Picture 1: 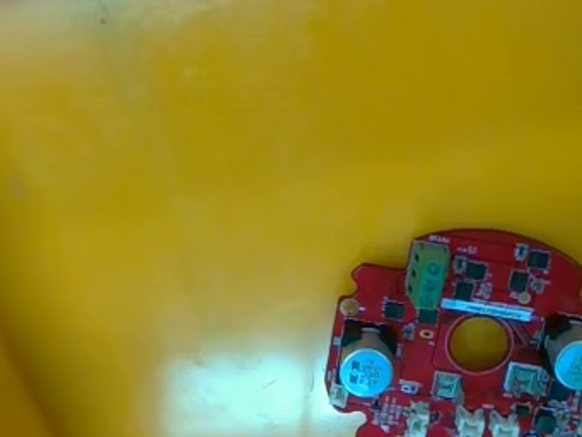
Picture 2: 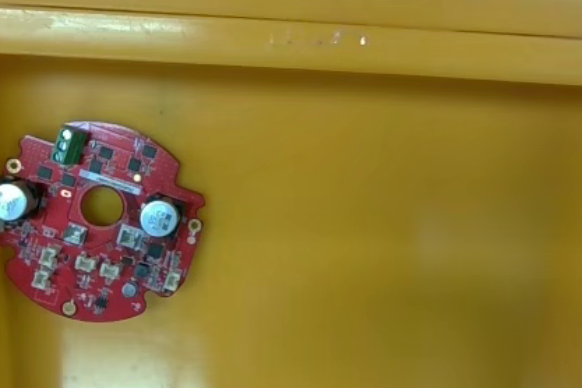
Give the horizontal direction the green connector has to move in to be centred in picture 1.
Left.

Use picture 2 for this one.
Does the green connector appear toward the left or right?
Left.

